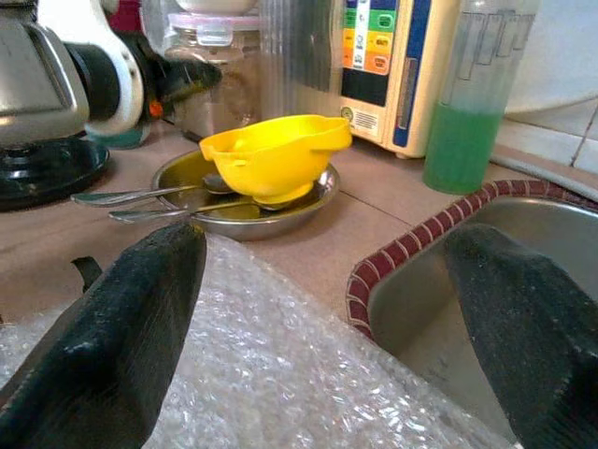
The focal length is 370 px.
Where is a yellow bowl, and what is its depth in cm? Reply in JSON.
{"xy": [271, 161], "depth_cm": 28.3}
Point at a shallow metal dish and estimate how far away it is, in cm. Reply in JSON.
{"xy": [244, 224], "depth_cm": 27.0}
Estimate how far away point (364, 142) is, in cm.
48.2
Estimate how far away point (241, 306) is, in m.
0.210
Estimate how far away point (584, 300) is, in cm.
6.2
